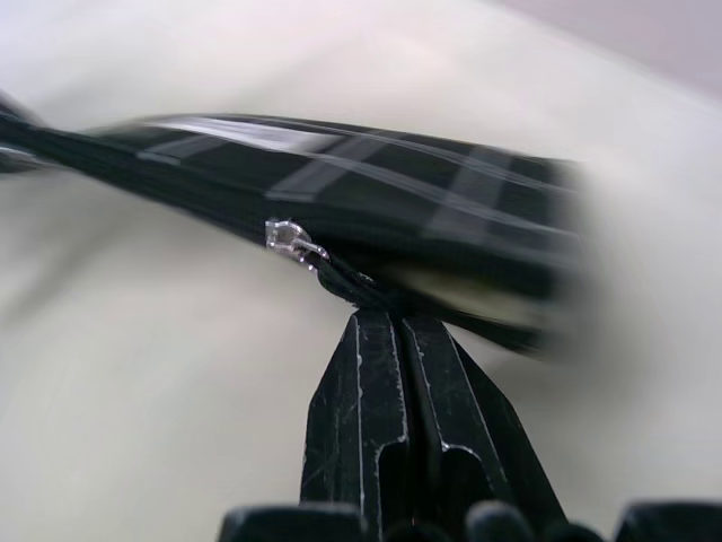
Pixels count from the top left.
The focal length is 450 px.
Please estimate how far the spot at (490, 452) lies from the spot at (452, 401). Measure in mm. It's about 8 mm.
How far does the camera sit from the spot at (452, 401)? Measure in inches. The camera is 2.5 in from the spot at (452, 401).
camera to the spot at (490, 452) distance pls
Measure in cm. The depth is 5.8 cm.
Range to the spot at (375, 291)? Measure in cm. Maybe 9.3 cm.
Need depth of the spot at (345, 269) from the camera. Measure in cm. Somewhere near 9.5 cm.
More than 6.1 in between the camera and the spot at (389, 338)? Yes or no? No.
